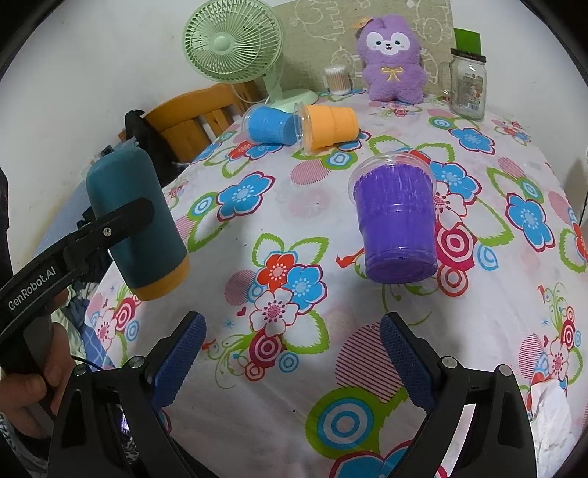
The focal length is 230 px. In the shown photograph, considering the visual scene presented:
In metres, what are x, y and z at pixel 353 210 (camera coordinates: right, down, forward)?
(0.063, -0.042, 0.223)

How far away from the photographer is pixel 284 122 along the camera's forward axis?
0.997 ft

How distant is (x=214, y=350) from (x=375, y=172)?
19.5 centimetres

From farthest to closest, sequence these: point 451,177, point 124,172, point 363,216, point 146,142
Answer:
point 146,142, point 451,177, point 363,216, point 124,172

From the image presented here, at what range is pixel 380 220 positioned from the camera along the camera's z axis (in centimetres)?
14.2

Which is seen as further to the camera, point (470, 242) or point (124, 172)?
point (470, 242)

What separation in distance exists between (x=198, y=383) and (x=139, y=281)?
10.3 cm

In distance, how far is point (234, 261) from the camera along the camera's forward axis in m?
0.230

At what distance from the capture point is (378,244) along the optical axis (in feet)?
0.457

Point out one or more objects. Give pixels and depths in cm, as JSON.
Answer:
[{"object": "floral tablecloth", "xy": [331, 312], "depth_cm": 17.0}, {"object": "purple cup", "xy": [397, 221], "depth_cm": 13.5}]

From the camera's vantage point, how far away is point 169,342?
8.2 cm

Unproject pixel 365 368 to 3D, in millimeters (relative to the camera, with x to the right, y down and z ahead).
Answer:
(51, 82, 137)

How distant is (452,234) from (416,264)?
0.083m

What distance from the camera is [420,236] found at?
12.7 centimetres

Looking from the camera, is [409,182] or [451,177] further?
[451,177]

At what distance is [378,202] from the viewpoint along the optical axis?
145 millimetres

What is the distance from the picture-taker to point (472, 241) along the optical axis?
0.161 m

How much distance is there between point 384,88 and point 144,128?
903mm
